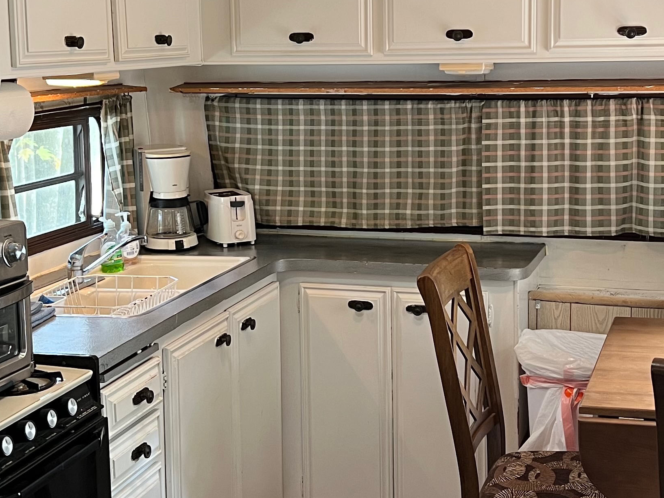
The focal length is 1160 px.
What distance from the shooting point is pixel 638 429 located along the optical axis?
259 cm

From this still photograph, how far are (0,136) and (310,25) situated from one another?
1471 mm

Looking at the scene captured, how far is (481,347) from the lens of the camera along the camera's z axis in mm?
3449

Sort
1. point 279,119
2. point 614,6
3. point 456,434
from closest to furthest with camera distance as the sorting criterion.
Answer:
point 456,434 < point 614,6 < point 279,119

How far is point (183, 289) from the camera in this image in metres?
3.63

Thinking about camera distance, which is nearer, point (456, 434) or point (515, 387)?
point (456, 434)

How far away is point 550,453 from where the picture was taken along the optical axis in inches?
132

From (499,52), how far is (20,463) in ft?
6.97

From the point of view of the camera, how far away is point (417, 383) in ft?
13.1

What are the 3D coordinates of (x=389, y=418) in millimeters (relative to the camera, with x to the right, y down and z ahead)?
(201, 582, 4049)

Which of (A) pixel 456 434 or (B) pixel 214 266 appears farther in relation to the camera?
(B) pixel 214 266

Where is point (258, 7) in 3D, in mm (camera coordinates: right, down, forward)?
(-258, -845, 4046)

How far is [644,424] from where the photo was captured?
8.51 ft

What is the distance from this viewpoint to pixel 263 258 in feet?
13.3

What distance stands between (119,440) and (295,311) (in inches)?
47.2

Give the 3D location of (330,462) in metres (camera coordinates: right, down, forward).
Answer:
(0.00, 0.76, 4.17)

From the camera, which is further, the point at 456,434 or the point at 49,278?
the point at 49,278

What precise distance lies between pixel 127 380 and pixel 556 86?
73.7 inches

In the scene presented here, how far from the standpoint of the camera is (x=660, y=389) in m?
2.27

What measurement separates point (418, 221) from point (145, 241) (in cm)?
100

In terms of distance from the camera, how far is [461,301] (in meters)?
3.38

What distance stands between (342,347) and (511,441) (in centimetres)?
66

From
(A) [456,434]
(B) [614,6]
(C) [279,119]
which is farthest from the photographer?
(C) [279,119]
